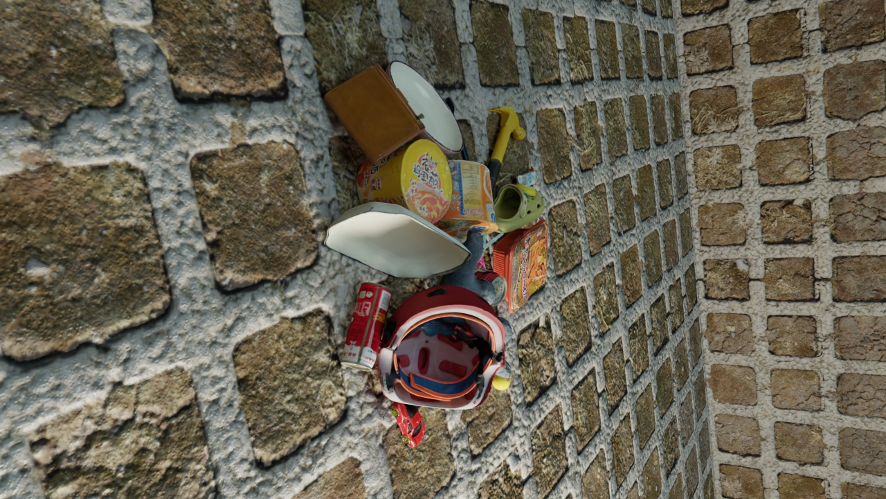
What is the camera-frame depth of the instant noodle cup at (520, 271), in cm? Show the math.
Edge pixels: (516, 229), (516, 311)
Actual size parallel to the image plane ≈ 17.7 cm
Apparent size = 311 - 229 = 82 px
Focal length ≈ 640 px
Distance from the camera = focal length * actual size / apparent size = 640 * 17.7 / 82 = 138.1 cm
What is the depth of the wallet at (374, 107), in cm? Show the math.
Edge pixels: (350, 78), (398, 148)
Actual size parallel to the image plane ≈ 13.1 cm
Apparent size = sqrt((398 - 350)^2 + (148 - 78)^2) = 85 px
Distance from the camera = focal length * actual size / apparent size = 640 * 13.1 / 85 = 98.6 cm
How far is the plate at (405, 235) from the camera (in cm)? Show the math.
Edge pixels: (340, 214), (457, 268)
Actual size parallel to the image plane ≈ 20.4 cm
Apparent size = sqrt((457 - 340)^2 + (268 - 214)^2) = 129 px
Distance from the camera = focal length * actual size / apparent size = 640 * 20.4 / 129 = 101.2 cm
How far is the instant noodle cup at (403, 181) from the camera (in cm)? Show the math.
Edge pixels: (356, 180), (451, 180)
Actual size parallel to the image plane ≈ 15.8 cm
Apparent size = 451 - 356 = 95 px
Distance from the camera = focal length * actual size / apparent size = 640 * 15.8 / 95 = 106.4 cm
